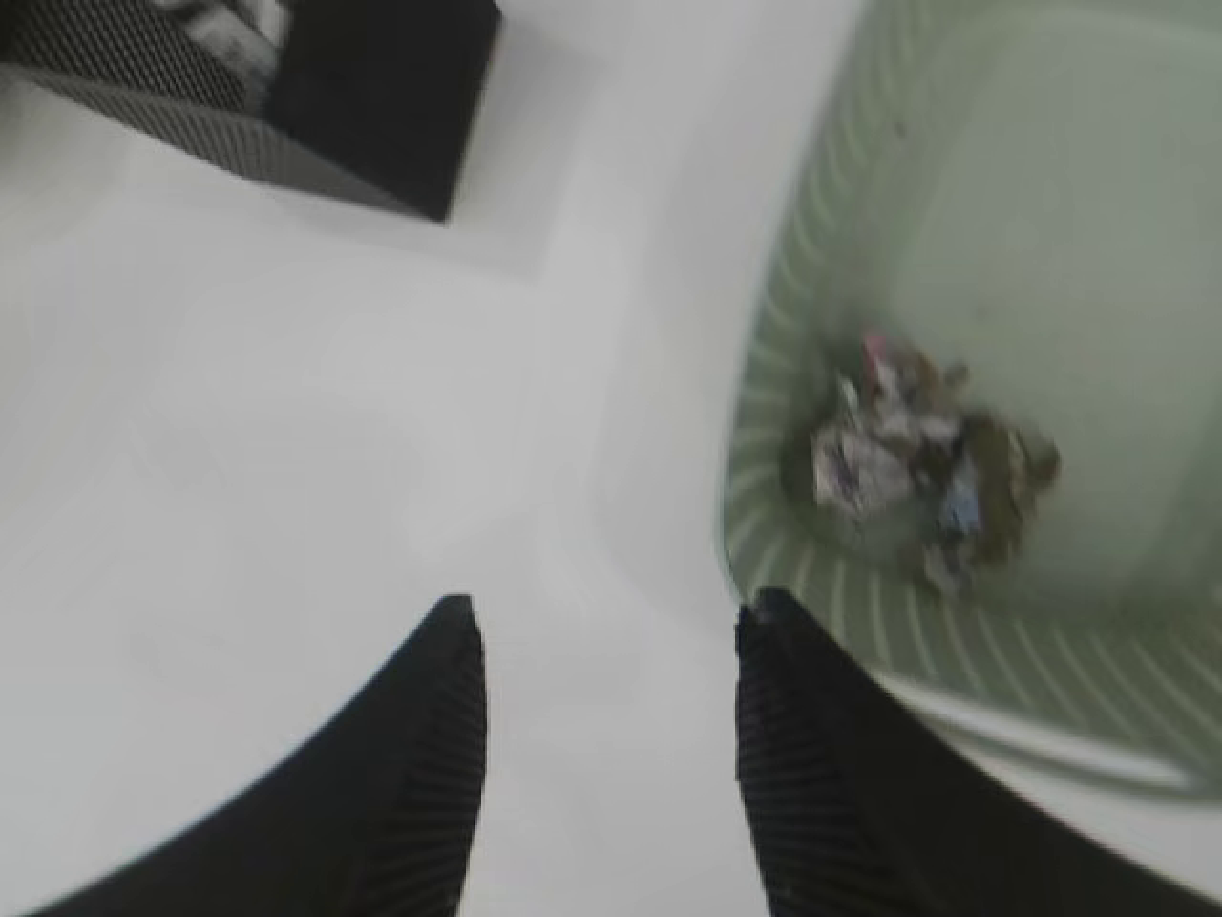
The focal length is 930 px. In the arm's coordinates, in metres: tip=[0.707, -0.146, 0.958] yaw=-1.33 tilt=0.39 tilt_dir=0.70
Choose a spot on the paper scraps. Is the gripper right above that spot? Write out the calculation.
Paper scraps: pixel (915, 469)
Where the gripper would land: (690, 463)
Offset right in the image ≈ 0.064 m
Offset up in the image ≈ 0.002 m
Image right, in the arm's axes = (cos(yaw), sin(yaw)) = (cos(-1.33), sin(-1.33)) = (0.238, -0.971)
Image up, in the arm's axes = (-sin(yaw), cos(yaw)) = (0.971, 0.238)
Move = offset right × image right + offset up × image up = 0.064 × (0.238, -0.971) + 0.002 × (0.971, 0.238) = (0.017, -0.062) m
New position = tip + move = (0.707, -0.146) + (0.017, -0.062) = (0.724, -0.208) m
Distance to move = √(0.017² + (-0.062)²) = 0.064 m
Lined up (within 0.02 m)? 0.064 ≥ 0.02, so no
